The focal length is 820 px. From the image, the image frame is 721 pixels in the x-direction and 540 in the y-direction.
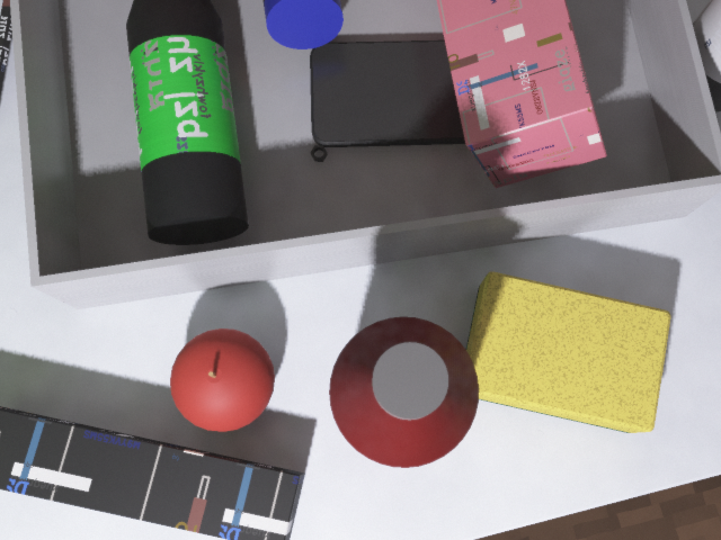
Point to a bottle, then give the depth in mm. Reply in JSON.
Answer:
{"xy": [403, 392], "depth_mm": 322}

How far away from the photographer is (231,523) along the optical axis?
1.529ft

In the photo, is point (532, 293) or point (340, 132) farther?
point (340, 132)

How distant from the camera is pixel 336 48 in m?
0.557

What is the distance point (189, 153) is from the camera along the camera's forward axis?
0.488m

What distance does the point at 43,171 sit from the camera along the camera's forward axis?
1.616 ft

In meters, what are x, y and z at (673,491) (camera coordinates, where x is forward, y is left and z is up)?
(1.097, -0.424, -0.300)

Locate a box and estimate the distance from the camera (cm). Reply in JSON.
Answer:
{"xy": [124, 475], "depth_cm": 47.2}

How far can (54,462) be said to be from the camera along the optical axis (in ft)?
1.556

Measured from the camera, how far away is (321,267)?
0.521m

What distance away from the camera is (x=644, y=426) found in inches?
18.59

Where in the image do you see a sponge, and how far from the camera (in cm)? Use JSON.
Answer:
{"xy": [568, 352], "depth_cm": 48.2}

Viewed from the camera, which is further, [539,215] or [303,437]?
[303,437]

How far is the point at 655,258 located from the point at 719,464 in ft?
0.448

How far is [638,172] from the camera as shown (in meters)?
0.545

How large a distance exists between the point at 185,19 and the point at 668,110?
1.025 feet

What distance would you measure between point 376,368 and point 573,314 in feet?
0.666

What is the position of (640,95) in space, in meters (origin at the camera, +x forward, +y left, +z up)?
(0.557, -0.192, 0.120)

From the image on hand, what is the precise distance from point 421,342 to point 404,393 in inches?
1.68
